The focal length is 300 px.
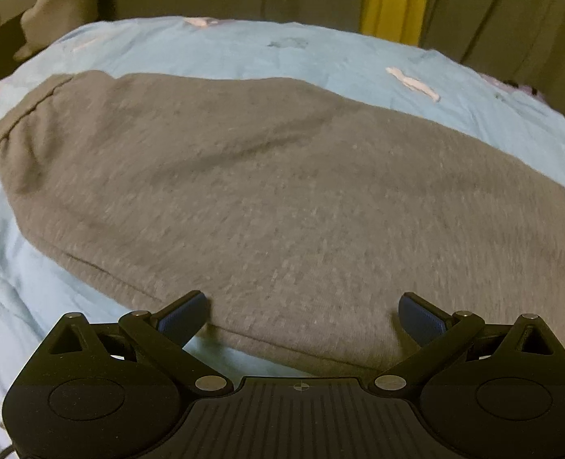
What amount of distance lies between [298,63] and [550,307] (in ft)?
1.265

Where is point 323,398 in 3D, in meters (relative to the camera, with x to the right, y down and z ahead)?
(0.008, 0.036, 0.057)

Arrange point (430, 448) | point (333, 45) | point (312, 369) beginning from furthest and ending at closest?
1. point (333, 45)
2. point (312, 369)
3. point (430, 448)

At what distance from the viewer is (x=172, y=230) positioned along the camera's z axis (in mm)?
189

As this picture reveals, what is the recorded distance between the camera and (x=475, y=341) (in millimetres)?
75

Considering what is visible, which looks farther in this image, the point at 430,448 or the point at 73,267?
the point at 73,267

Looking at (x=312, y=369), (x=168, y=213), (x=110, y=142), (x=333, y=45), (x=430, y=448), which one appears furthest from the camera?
(x=333, y=45)

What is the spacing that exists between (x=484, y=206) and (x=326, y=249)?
0.485 ft

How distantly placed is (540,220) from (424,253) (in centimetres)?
15.0

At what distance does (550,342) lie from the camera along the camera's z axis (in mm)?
59

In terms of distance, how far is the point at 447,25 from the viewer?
847 millimetres

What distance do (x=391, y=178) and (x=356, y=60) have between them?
0.249 metres

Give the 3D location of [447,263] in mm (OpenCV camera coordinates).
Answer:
(112, 24, 185)

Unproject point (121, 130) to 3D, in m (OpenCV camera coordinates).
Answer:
(-0.149, -0.089, 0.242)

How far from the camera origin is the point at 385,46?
1.399ft

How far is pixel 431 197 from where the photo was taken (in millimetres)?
219

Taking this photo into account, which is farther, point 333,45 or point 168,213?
point 333,45

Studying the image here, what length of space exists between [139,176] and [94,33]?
0.509m

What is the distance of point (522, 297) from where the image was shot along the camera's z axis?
0.167m

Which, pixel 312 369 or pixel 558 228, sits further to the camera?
pixel 558 228

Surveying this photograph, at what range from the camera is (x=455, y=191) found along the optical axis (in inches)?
8.74

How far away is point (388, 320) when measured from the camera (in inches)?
6.32

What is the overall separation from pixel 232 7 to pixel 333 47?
94.5 centimetres
